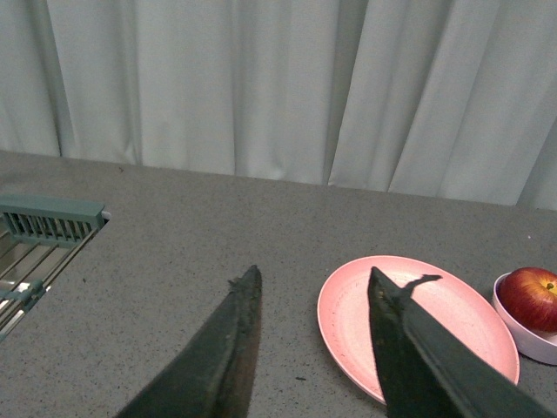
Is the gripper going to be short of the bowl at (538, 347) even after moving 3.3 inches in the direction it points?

Yes.

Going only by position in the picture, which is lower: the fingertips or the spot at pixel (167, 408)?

In the picture, the spot at pixel (167, 408) appears lower than the fingertips.

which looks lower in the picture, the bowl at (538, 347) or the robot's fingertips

In the picture, the bowl at (538, 347) appears lower than the robot's fingertips.

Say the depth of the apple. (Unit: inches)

It's about 16.2 inches away.

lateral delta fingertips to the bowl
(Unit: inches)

Roughly 11.3 inches to the right for the bowl.

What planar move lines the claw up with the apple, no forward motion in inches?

Needs 11.4 inches to the right and 8.6 inches down to point at the apple.

